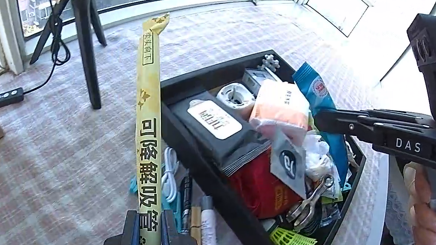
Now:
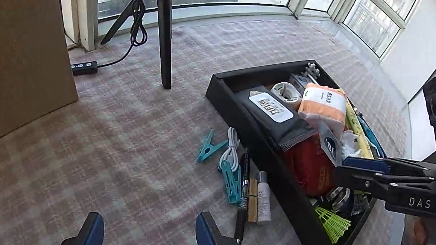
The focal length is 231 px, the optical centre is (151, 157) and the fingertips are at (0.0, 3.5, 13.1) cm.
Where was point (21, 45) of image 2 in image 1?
out of view
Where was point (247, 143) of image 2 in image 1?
[188, 165]
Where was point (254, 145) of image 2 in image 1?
[196, 167]
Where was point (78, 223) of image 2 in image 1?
out of view
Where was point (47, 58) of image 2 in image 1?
out of view
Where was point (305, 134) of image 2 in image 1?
[255, 150]
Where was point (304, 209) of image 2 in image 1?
[257, 237]
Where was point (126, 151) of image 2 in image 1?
[52, 190]
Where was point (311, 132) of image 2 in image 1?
[264, 145]
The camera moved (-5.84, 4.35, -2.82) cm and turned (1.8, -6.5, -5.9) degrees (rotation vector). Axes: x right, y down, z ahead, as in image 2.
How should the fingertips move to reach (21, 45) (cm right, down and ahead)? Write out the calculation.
Match in image 1: out of view, so can't triangulate
Depth by eye ≈ 20.3 cm
Right of the camera ≈ -14.3 cm
Down from the camera ≈ -12.3 cm
From the fingertips = (right, down, depth) - fingertips = (-14.3, -12.3, 20.3) - (0.0, 3.5, 13.1) = (-14.3, -15.8, 7.2) cm
Between the fingers? no
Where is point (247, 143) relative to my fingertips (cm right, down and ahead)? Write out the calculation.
Match in image 1: (188, 165)
Lens distortion: small
Corrected for the turn = (188, 165) rotated by (-1.8, 6.5, 5.9) degrees = (214, 178)
Shift in y = 178 - 143 = 35 px
Pixels from centre = 178 - 157 = 21 px
Depth = (focal length × move down - pixels from centre × move ahead) / shift = (231 × 4.35 - 21 × (-2.82)) / 35 = (1004.85 - (-59.22)) / 35 = 1064.07 / 35 = 30.4 cm
Right of the camera ≈ 13.3 cm
Down from the camera ≈ -1.9 cm
From the fingertips = (right, down, depth) - fingertips = (13.3, -1.9, 30.4) - (0.0, 3.5, 13.1) = (13.3, -5.4, 17.3) cm
Between the fingers? no
